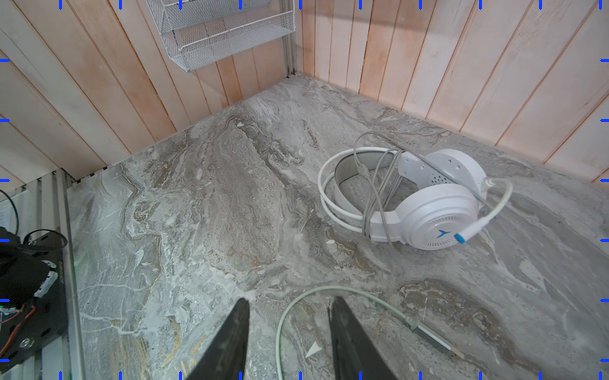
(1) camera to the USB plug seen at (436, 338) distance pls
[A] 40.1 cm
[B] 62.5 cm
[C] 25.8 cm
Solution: [C]
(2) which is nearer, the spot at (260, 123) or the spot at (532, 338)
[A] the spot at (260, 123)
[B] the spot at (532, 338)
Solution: [B]
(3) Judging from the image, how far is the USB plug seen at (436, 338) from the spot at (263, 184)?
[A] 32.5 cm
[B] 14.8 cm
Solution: [A]
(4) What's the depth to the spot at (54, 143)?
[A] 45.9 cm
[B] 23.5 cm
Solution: [A]
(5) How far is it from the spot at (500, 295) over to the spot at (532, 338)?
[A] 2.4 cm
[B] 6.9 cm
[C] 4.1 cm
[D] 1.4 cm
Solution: [C]
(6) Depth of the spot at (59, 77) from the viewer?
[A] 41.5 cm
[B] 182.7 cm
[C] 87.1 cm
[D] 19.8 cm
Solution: [A]
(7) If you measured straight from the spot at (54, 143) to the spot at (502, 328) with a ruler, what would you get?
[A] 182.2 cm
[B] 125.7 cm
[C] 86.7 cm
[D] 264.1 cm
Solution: [C]
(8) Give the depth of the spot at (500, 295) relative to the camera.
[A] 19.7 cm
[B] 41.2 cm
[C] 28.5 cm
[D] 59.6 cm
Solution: [C]
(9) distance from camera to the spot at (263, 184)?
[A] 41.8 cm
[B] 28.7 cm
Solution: [A]
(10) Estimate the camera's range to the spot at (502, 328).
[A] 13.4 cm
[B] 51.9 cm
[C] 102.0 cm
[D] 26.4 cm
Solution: [D]
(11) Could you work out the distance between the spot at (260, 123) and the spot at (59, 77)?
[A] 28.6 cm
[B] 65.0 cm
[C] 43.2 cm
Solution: [C]
